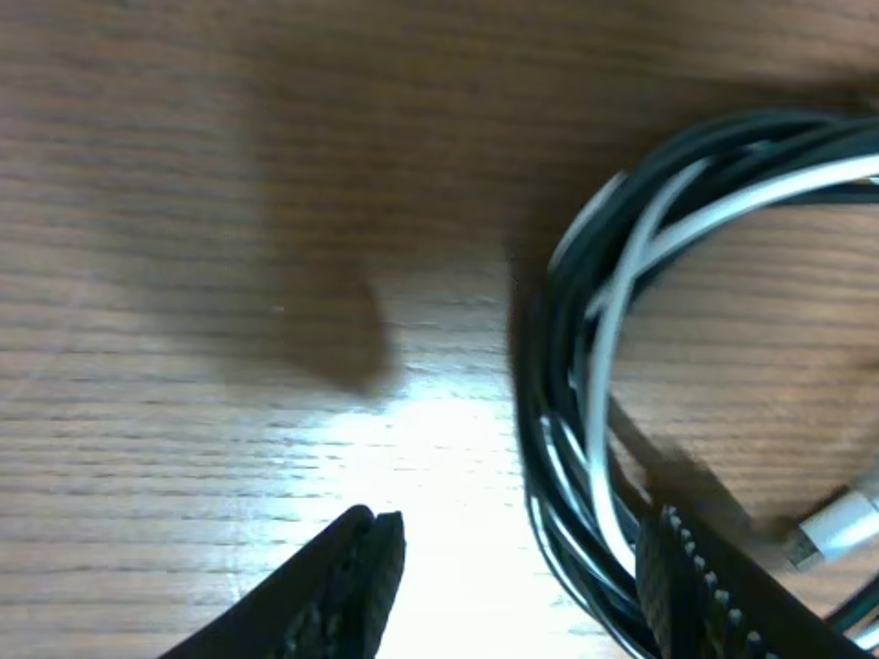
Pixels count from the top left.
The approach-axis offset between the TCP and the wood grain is 3 cm.
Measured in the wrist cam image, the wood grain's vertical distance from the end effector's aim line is 5 cm up.
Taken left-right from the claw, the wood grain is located 4 cm to the left.
